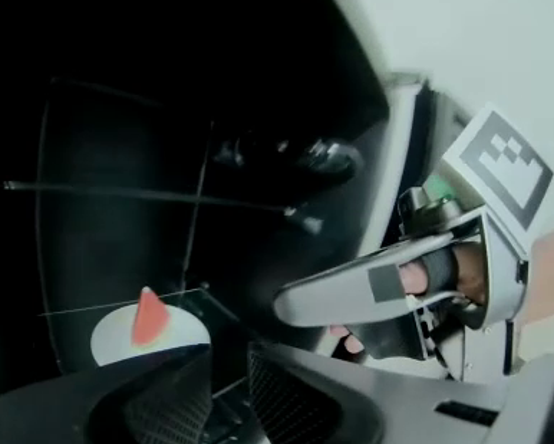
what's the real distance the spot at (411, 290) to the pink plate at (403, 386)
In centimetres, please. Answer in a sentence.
I can't answer that: there isn't a pink plate in the photo.

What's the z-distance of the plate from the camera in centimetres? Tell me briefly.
27.1cm, roughly.

